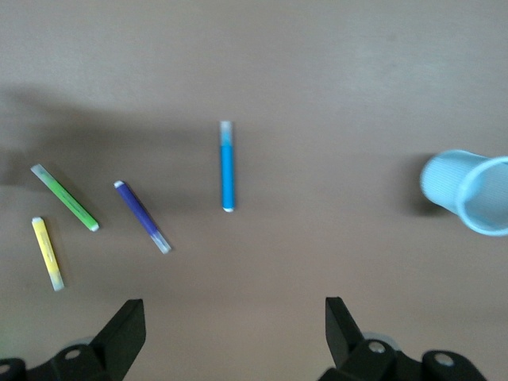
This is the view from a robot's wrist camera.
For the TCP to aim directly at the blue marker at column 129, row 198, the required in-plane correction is 17.9 centimetres to the left and 1.5 centimetres up.
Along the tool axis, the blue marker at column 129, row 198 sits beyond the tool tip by 30.9 centimetres.
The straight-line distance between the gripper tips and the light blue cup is 30.4 centimetres.
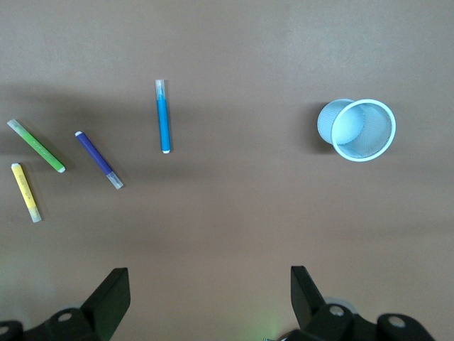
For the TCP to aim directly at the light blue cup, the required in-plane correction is 24.3 centimetres to the right and 10.0 centimetres up.
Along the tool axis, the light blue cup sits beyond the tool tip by 32.5 centimetres.
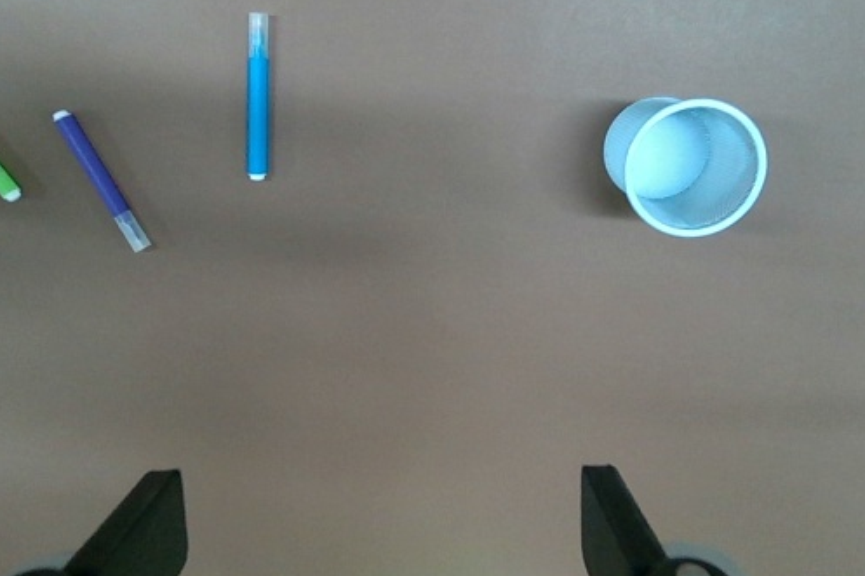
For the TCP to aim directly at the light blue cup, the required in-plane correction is 21.6 centimetres to the right and 7.4 centimetres up.
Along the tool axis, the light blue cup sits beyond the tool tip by 36.4 centimetres.
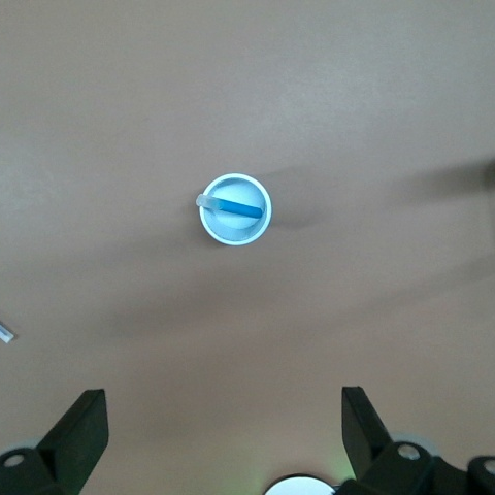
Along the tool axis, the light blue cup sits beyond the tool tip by 42.6 centimetres.
